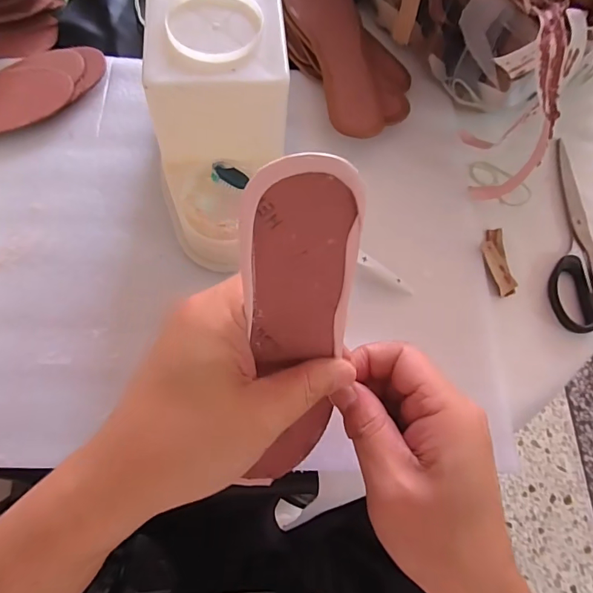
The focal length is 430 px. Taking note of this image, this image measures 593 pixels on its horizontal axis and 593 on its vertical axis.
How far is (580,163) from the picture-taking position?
437 millimetres

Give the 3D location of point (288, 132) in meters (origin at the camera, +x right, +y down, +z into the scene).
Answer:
(-0.008, -0.147, 0.376)

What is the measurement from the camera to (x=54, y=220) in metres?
0.337

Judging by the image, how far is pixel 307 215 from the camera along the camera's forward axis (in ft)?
0.564

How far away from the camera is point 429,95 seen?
0.424m

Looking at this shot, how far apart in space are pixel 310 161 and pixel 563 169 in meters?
0.381

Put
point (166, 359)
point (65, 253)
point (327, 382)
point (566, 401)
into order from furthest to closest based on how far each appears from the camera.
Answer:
point (566, 401)
point (65, 253)
point (327, 382)
point (166, 359)

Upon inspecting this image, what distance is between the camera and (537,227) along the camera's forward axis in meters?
0.405

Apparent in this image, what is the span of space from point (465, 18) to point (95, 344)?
0.392 meters

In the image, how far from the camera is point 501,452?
32.9cm

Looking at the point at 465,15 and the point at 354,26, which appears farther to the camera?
the point at 354,26

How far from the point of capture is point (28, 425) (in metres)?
0.289

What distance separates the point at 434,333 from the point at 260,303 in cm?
20.1

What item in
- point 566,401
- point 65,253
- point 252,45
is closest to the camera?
point 252,45

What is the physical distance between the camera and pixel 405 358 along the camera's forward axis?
0.238 m

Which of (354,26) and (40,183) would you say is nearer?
(40,183)

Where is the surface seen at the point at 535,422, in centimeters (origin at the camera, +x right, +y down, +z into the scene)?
(56.7, 29.8, 105.7)

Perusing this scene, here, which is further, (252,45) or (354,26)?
(354,26)

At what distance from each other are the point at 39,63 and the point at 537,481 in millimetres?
1194

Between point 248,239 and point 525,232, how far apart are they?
1.075ft

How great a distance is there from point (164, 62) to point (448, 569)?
12.84 inches

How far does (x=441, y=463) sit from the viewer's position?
20.8 centimetres

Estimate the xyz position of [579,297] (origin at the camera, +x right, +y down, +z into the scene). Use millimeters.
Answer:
(244, 0, 382)
